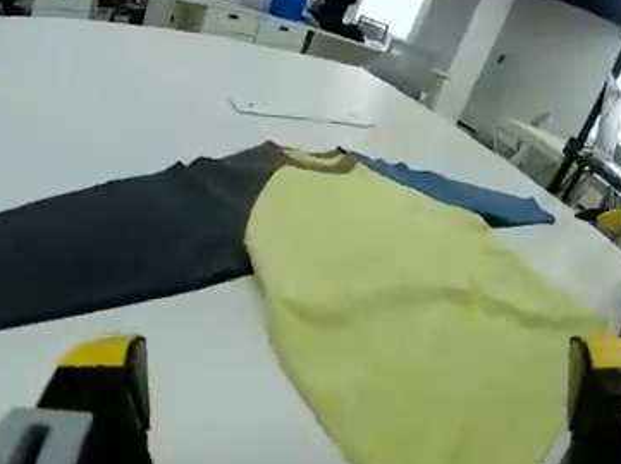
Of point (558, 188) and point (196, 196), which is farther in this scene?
point (558, 188)

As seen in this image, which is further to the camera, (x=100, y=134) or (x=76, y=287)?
(x=100, y=134)

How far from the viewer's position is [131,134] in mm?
363

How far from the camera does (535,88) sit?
152.44 inches

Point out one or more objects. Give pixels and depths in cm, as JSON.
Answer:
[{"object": "garment", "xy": [420, 335], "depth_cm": 26.2}]

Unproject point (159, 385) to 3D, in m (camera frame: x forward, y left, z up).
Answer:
(0.173, 0.084, -0.085)

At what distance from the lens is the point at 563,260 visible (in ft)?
1.54

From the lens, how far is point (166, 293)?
22.6 centimetres

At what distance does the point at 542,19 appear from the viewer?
355.3 centimetres

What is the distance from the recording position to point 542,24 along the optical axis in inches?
140.73

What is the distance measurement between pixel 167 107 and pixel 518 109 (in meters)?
4.96

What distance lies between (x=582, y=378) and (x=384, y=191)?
0.39 metres

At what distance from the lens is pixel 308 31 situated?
2445 millimetres

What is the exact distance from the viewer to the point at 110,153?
0.32 m

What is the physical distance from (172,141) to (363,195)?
230 millimetres

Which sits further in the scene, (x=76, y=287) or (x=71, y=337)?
(x=76, y=287)

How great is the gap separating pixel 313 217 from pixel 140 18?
15.055ft

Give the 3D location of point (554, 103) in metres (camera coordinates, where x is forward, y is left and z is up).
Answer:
(3.716, -3.162, 1.612)
